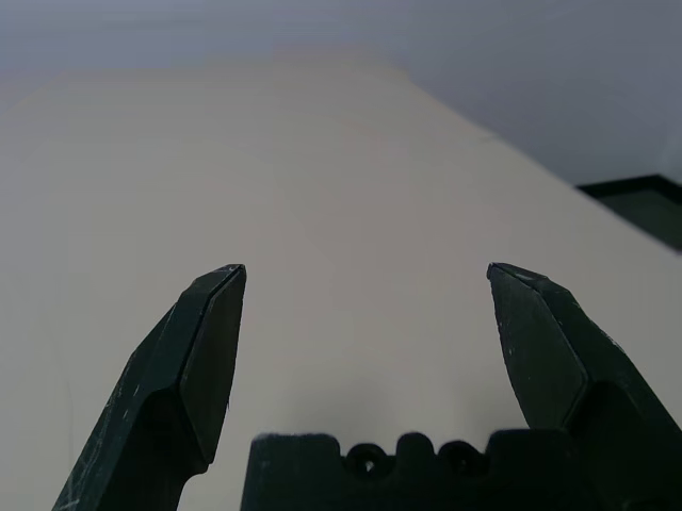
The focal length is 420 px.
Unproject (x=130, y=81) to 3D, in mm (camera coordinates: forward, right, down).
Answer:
(649, -318, -270)

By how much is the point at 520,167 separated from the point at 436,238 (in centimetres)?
16.2

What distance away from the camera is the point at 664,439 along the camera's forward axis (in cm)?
6.6

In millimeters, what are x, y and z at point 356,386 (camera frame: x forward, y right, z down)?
(201, 10, 63)

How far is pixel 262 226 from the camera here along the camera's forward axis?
32.9 cm

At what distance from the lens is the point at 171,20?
61.9cm

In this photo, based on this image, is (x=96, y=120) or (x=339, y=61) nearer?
(x=96, y=120)

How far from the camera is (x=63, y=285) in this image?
0.909 ft

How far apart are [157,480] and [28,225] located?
0.36m

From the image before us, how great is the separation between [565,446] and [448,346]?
16.2 cm

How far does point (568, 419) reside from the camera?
81mm

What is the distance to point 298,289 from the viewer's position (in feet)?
0.86

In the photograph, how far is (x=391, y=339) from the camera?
22.6cm

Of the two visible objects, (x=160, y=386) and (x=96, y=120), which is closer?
(x=160, y=386)

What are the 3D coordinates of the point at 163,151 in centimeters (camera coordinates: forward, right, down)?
(47.2, -19.3, -11.7)

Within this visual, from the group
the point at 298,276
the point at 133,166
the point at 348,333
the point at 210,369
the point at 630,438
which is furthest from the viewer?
the point at 133,166

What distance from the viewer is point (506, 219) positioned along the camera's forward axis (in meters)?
0.32

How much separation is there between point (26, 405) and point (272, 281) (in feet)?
0.46

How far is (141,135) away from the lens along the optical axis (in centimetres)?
51.6

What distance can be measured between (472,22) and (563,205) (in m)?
0.57

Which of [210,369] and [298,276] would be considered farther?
[298,276]

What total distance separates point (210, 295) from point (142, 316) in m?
0.17

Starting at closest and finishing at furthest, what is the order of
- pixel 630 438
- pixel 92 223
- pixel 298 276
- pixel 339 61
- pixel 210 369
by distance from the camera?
pixel 630 438
pixel 210 369
pixel 298 276
pixel 92 223
pixel 339 61
